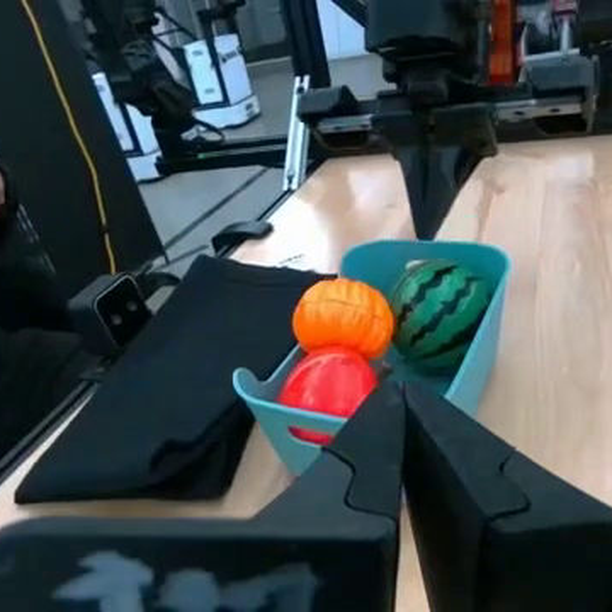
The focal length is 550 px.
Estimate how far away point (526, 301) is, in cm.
36.7
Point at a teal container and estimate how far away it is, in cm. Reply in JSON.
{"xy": [378, 260], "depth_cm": 33.3}
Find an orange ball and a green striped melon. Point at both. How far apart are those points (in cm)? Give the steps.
Orange ball: at (344, 317), depth ~ 26.5 cm
Green striped melon: at (441, 294), depth ~ 28.5 cm
Difference across the image ~ 5.1 cm
Depth difference = 28.5 - 26.5 = 2.0 cm
Distance = sqrt(difference across the image**2 + depth difference**2) = sqrt(5.1**2 + 2.0**2) = 5.5 cm
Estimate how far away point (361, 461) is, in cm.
7.0
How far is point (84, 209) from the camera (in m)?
2.388
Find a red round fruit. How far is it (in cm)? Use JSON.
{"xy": [328, 388], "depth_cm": 23.8}
